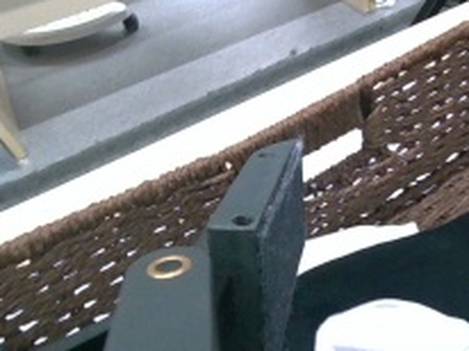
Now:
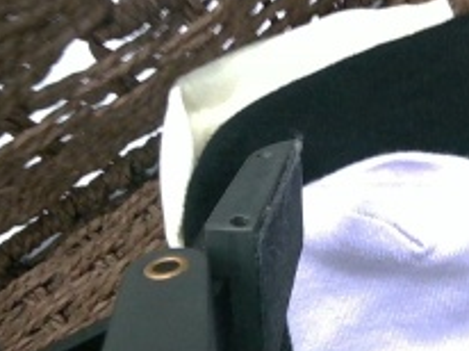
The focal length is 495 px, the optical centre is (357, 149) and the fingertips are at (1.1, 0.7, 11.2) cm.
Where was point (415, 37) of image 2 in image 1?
[397, 241]
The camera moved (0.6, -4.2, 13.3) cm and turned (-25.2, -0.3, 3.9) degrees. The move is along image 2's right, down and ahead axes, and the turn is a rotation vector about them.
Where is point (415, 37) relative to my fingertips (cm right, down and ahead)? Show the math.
Match in image 1: (397, 241)
Lens distortion: small
With the camera's turn undone = (397, 241) rotated by (25.2, 0.3, -3.9) degrees = (399, 16)
Disparity in y = 16 - 37 = -21 px
Pixels from centre = 16 - 149 = -133 px
Depth = (focal length * move down - pixels from centre * move ahead) / disparity = (495 * (-4.2) - (-133) * 13.3) / (-21) = (-2079 - (-1768.9)) / (-21) = -310.1 / (-21) = 14.8 cm
Right of the camera = (x - centre x) * depth / focal length = (415 - 357) * 14.8 / 495 = 1.7 cm
Down from the camera = (y - centre y) * depth / focal length = (37 - 149) * 14.8 / 495 = -3.3 cm
From the fingertips = (right, down, depth) - fingertips = (1.7, -3.3, 14.8) - (1.1, 0.7, 11.2) = (0.6, -4.0, 3.6) cm
Is that point where the fingertips would close? no
